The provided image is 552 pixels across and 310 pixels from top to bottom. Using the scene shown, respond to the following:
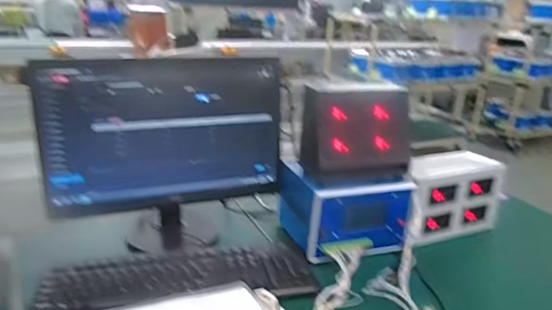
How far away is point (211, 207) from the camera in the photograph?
1032 mm

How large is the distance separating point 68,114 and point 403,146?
23.19 inches

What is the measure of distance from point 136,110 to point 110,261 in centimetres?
26.0

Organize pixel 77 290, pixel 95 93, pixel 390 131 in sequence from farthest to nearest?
pixel 390 131, pixel 95 93, pixel 77 290

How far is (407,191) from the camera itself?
33.56 inches

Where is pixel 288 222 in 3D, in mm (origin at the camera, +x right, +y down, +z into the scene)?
(25, 139, 931)

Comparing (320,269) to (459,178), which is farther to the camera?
(459,178)

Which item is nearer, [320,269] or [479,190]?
[320,269]

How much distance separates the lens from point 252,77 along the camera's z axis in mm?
862

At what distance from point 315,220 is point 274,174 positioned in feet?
0.51

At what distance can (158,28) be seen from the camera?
8.845 feet

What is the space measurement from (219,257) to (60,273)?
25.7 centimetres

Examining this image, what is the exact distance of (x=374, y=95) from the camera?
82.1 cm

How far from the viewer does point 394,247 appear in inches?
33.80

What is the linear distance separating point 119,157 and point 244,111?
24.5 centimetres

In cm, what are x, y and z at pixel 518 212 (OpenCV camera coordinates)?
(51.3, 12.1, 97.3)

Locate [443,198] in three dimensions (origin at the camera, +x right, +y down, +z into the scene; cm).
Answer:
(32.9, 8.6, 90.4)

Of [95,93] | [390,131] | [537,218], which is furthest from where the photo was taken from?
[537,218]

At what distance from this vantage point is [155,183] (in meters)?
0.83

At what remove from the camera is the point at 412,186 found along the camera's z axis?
853mm

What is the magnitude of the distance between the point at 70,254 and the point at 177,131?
300mm

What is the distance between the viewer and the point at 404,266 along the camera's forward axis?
76.8cm

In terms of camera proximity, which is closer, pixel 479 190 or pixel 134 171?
pixel 134 171
